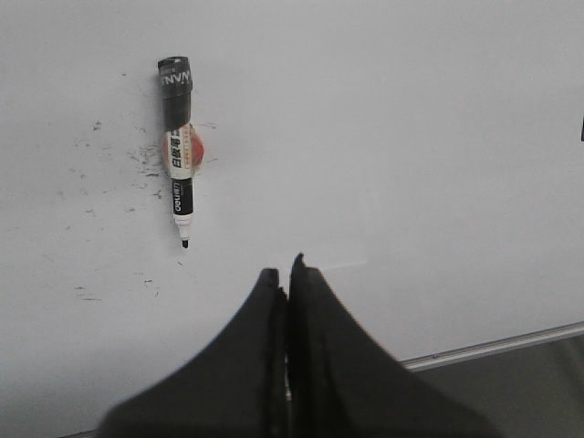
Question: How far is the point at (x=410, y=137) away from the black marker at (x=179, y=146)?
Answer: 183 millimetres

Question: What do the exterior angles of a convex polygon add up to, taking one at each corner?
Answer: They always add up to 360 degrees.

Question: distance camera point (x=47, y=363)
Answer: 378 millimetres

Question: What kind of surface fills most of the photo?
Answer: A scuffed white flat surface

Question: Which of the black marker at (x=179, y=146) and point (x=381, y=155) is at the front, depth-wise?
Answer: The black marker at (x=179, y=146)

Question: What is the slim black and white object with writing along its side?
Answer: A marker pen

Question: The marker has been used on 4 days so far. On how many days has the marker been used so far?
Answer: 4 days

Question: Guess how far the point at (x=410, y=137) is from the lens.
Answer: 363 millimetres

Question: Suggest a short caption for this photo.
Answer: Marker lying over a reddish spot

